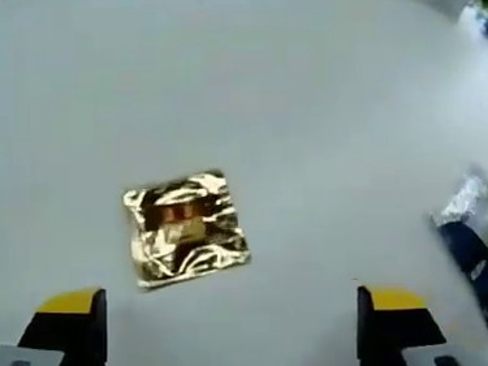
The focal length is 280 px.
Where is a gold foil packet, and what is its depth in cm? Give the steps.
Pixel: (189, 236)
Opposite edges: (132, 242), (235, 216)
Span in the image = √((235 − 132)² + (242 − 216)²) = 106 px
Real span ≈ 6.3 cm
Distance from the camera = focal length × real span ÷ span in the image = 280 × 6.3 ÷ 106 = 16.6 cm
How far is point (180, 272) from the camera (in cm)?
14.3
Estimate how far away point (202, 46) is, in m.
0.260
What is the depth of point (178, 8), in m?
0.317
